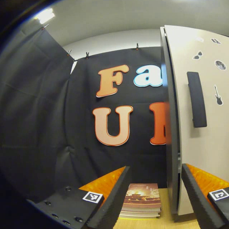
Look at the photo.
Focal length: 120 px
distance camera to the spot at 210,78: 220 millimeters
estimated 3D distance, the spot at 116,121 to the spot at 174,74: 546 millimeters
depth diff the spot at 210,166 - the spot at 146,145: -470 millimeters
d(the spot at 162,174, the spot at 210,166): 485 millimeters
